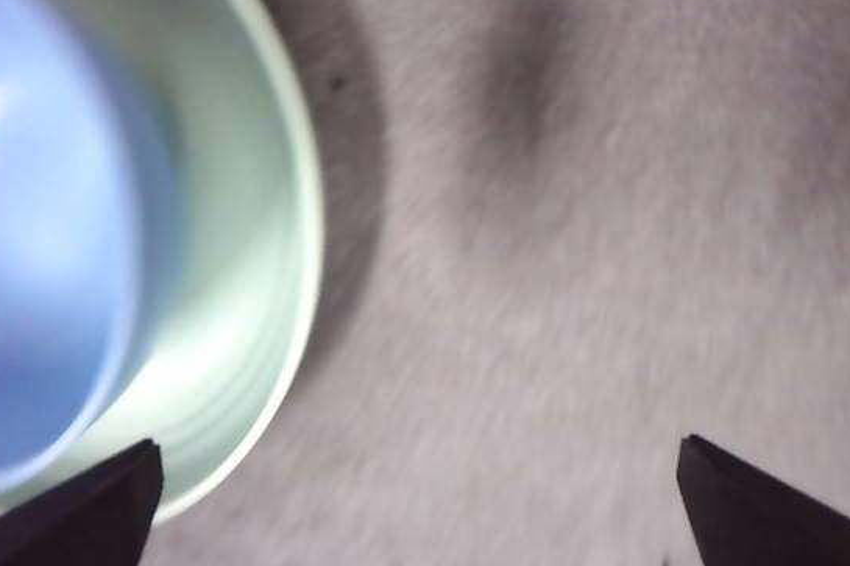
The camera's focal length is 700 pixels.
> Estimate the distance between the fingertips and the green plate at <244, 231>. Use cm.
11.9 centimeters
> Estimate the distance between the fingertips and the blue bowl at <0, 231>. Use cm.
18.6 centimeters
